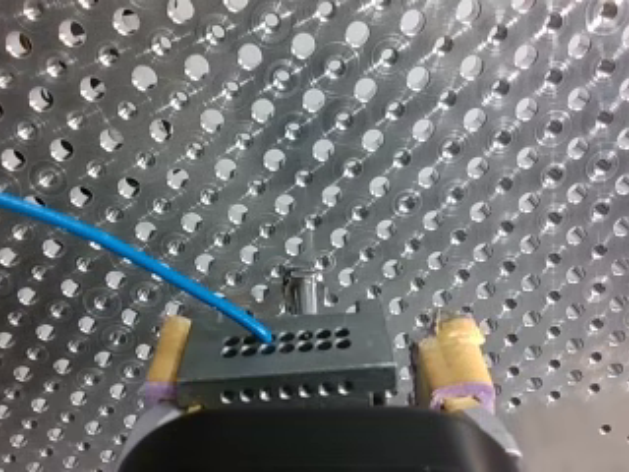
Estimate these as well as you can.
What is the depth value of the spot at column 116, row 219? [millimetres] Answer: Around 241 mm
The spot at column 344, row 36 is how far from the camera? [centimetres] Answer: Around 21.3 cm
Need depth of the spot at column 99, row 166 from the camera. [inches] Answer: Around 9.2 in
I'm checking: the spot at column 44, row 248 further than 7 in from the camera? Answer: Yep
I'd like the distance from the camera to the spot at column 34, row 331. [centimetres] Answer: Around 26.5 cm
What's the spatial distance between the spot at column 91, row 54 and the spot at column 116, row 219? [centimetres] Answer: Around 6.4 cm
